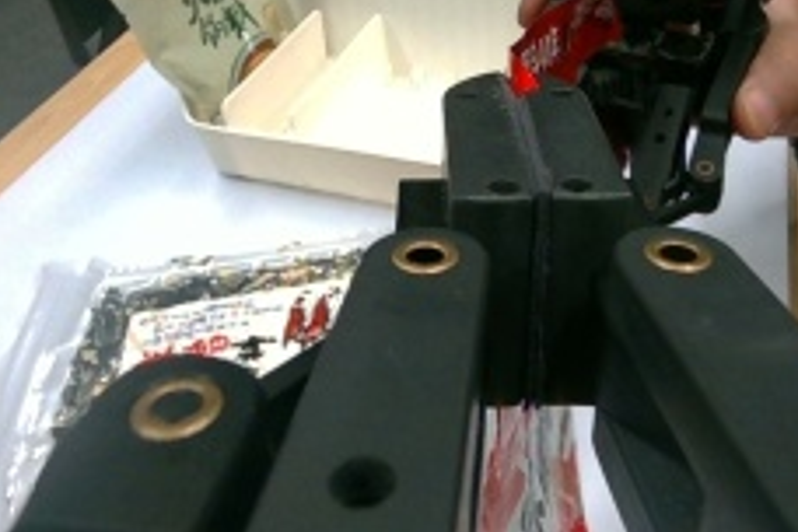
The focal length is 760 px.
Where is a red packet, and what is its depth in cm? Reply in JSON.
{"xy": [579, 22], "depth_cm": 24.8}
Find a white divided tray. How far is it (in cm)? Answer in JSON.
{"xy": [330, 117], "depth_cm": 51.8}
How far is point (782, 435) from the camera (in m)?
0.054
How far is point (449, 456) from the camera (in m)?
0.054
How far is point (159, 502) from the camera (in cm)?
5.1
